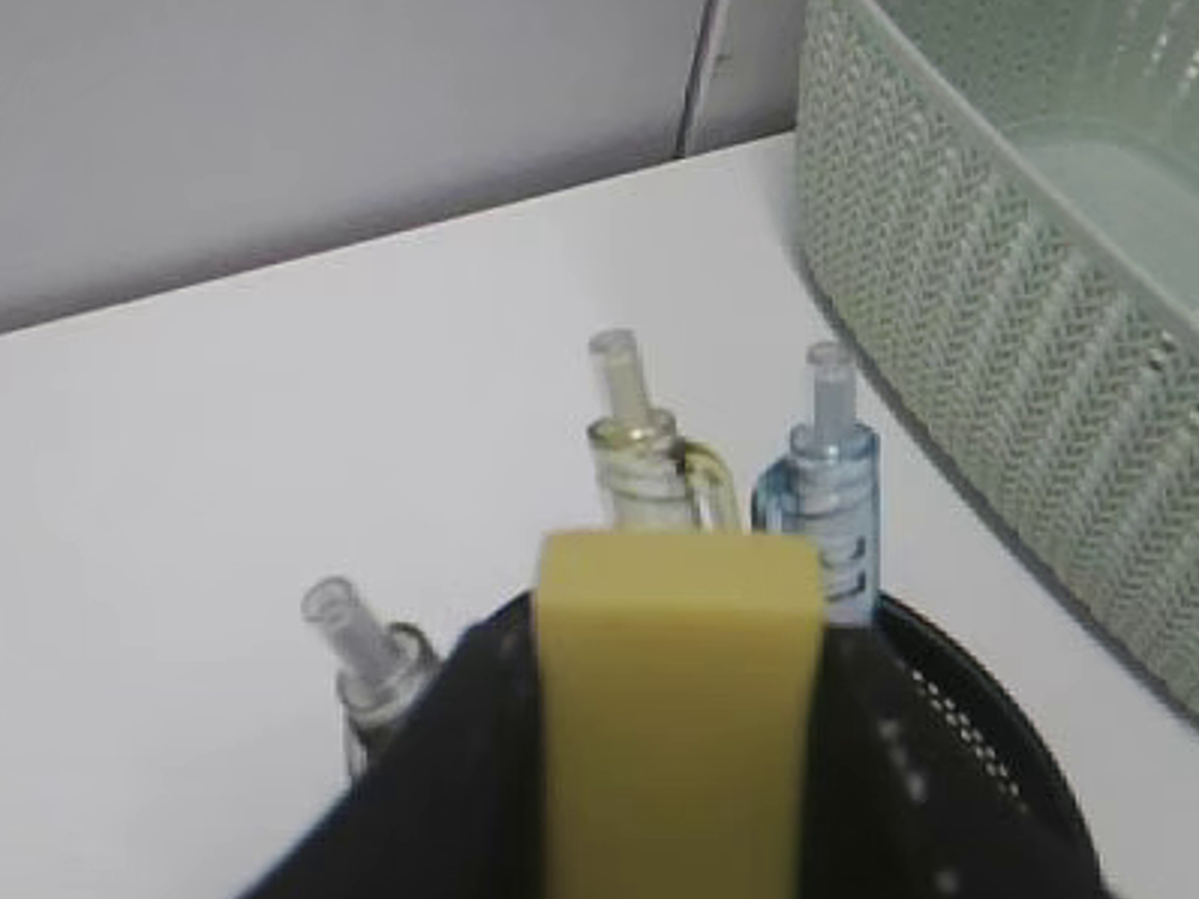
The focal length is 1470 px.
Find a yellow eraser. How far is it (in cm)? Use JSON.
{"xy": [680, 747], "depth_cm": 10.2}
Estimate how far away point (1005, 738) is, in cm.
18.0
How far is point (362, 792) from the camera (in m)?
0.091
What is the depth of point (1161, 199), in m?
0.408
